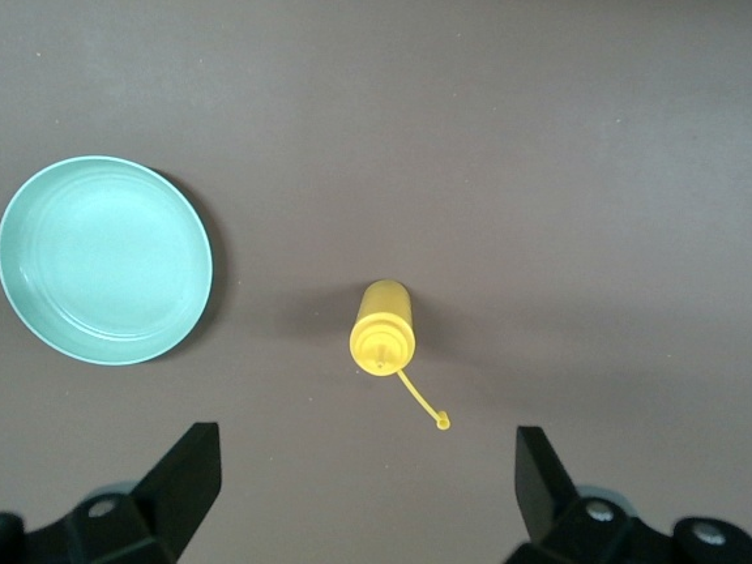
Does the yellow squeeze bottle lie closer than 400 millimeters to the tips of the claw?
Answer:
yep
